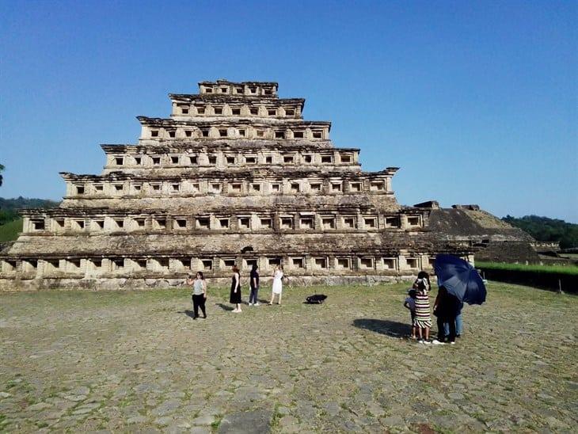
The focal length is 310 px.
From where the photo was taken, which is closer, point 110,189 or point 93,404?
point 93,404

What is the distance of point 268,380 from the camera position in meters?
6.57

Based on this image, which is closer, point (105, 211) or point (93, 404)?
point (93, 404)

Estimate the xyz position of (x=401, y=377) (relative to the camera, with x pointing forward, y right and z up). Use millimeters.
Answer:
(6660, 2402, -3414)

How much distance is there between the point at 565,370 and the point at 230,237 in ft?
55.9

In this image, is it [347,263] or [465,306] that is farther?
[347,263]

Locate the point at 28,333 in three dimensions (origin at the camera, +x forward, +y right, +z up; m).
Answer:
(10.37, -8.65, -3.84)

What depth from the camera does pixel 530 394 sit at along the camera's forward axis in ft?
19.3

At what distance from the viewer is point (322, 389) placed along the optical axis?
6.16 meters

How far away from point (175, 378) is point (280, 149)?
1966cm

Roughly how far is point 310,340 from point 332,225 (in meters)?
12.7

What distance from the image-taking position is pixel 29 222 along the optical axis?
2083 centimetres

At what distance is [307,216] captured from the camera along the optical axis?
2127 centimetres

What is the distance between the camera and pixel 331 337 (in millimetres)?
9477

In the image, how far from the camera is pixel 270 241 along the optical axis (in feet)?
66.8

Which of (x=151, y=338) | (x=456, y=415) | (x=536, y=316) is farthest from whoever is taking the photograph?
(x=536, y=316)

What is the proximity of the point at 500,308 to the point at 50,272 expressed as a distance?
24.7 m

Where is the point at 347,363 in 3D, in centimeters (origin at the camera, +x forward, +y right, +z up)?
(748, 141, -350)

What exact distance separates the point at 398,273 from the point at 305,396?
15.2 meters

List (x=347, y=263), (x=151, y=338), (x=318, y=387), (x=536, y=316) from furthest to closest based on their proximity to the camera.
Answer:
(x=347, y=263) > (x=536, y=316) > (x=151, y=338) > (x=318, y=387)

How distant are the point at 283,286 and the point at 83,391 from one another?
43.9 feet

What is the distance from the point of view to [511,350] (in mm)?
8328

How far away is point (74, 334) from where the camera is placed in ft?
33.3
